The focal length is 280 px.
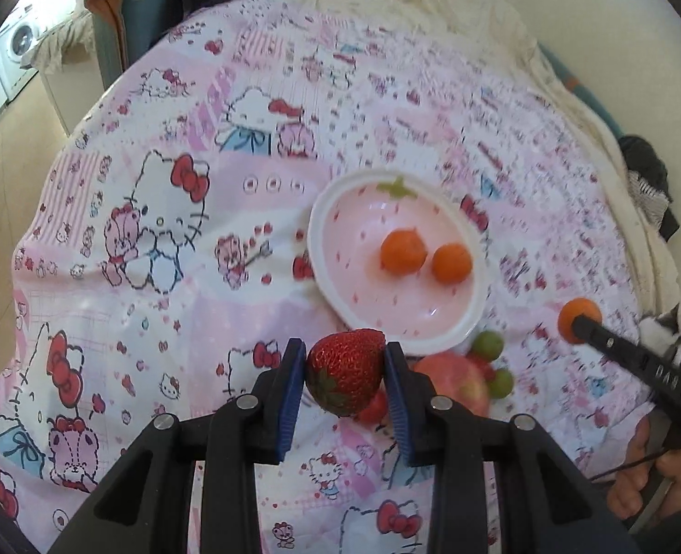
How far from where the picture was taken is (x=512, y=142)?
437 millimetres

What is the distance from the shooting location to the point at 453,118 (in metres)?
0.392

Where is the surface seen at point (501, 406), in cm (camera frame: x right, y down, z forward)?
(17.1, 13.8, 24.4)

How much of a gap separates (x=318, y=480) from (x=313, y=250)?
7.14 inches

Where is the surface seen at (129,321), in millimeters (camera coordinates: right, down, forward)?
(-157, 33, 166)

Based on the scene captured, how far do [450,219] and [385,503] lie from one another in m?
0.298

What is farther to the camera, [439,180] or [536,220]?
[536,220]

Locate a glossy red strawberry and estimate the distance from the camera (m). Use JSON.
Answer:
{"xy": [346, 378], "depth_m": 0.101}

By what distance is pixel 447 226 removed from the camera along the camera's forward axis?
0.310 meters

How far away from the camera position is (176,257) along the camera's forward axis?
0.213 metres

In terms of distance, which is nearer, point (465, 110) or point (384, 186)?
point (384, 186)

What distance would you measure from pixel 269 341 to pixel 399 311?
0.417 feet

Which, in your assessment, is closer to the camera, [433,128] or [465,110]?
[433,128]

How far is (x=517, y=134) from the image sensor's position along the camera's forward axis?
463 mm

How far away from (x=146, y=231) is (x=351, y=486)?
0.264 metres

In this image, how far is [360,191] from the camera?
0.941ft

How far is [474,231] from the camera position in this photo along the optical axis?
0.321 metres

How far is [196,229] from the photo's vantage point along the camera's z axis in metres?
0.226
